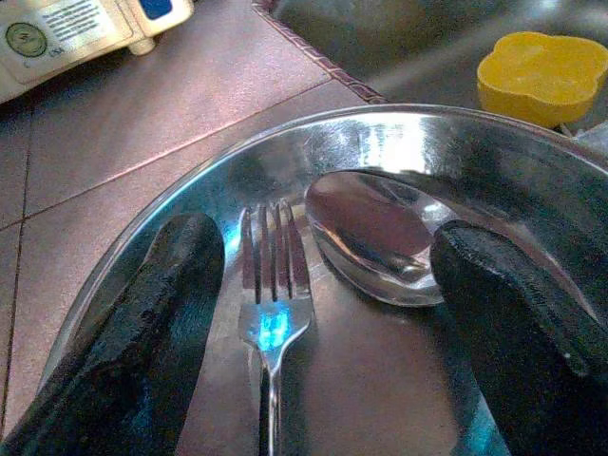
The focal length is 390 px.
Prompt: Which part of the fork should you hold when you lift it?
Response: The handle, not the tines

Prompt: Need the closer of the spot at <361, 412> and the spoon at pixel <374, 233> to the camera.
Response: The spot at <361, 412>.

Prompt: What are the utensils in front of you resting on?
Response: A round, shiny metal dish

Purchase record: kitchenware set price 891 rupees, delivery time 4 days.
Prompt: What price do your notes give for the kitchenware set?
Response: The kitchenware set is priced at 891 rupees.

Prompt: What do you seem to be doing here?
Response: Picking up cutlery

